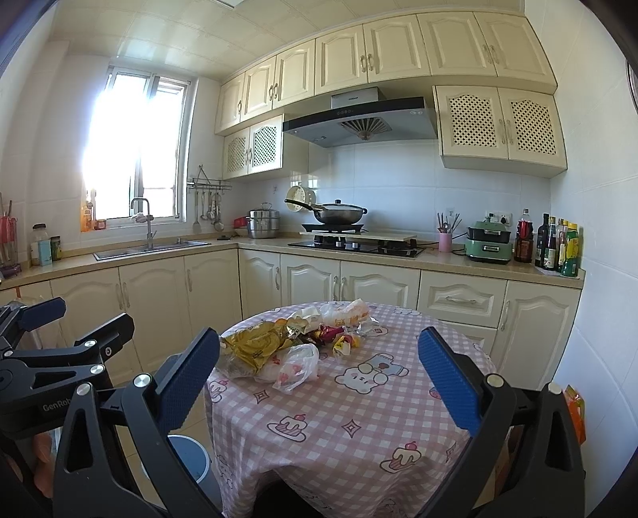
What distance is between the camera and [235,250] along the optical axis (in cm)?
166.9

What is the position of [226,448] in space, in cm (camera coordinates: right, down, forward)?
(-13.5, 27.9, 26.6)

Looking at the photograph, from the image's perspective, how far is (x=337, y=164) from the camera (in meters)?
1.796

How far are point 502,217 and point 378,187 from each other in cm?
88.0

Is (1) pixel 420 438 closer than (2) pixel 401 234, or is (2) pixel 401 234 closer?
(1) pixel 420 438

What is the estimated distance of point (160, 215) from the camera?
178.0cm

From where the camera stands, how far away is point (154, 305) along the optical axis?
116.4cm

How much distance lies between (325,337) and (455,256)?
38.57 inches

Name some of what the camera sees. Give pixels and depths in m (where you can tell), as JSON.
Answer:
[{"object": "white plastic bag", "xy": [297, 365], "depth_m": 0.355}, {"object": "yellow crumpled bag", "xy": [255, 344], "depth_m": 0.373}, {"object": "round table", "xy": [359, 430], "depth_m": 0.259}, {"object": "light blue bin", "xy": [189, 456]}]

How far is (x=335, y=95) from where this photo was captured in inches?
51.47

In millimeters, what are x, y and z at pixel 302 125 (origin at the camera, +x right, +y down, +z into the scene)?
(-93, -816, 1341)

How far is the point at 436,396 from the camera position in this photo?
306 mm

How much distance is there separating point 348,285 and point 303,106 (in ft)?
4.153

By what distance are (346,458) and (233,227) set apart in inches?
88.97

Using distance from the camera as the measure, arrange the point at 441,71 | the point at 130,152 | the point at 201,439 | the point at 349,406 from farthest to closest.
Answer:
the point at 130,152, the point at 441,71, the point at 201,439, the point at 349,406

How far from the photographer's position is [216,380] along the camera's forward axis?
351 millimetres

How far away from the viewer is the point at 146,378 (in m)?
0.066

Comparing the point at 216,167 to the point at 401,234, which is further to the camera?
the point at 216,167
